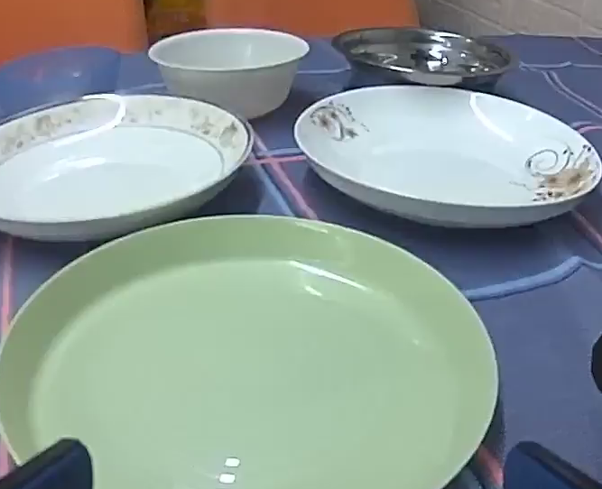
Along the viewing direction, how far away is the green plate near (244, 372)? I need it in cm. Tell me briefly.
25.4 cm from the camera.
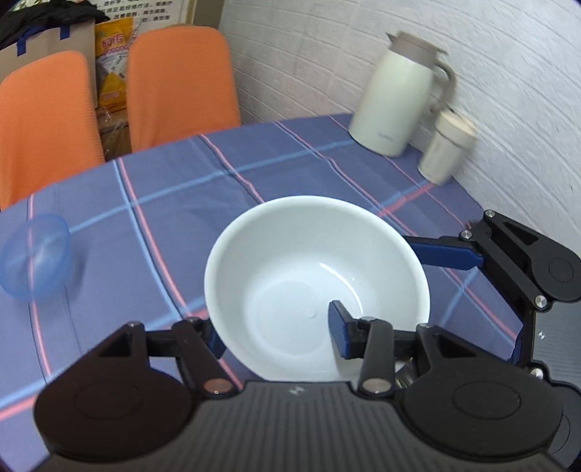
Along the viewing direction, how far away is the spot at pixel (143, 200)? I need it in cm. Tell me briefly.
29.6 cm from the camera.
